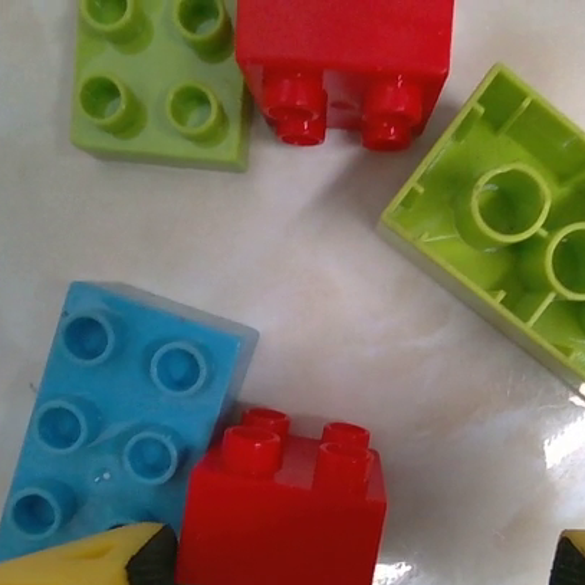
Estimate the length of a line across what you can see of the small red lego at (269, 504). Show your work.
Actual span ≈ 3.1 cm
Edge pixels: (188, 490), (382, 524)
Apparent span = √((382 − 188)² + (524 − 490)²) = 197 px
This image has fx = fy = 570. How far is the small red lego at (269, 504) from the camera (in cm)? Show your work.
Distance from the camera = focal length × actual span ÷ apparent span = 570 × 3.1 ÷ 197 = 9.0 cm
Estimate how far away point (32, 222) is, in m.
0.12
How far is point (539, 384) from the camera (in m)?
0.12
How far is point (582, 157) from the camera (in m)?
0.10
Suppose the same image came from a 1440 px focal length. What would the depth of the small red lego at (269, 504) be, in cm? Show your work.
Distance from the camera = focal length × actual span ÷ apparent span = 1440 × 3.1 ÷ 197 = 22.7 cm
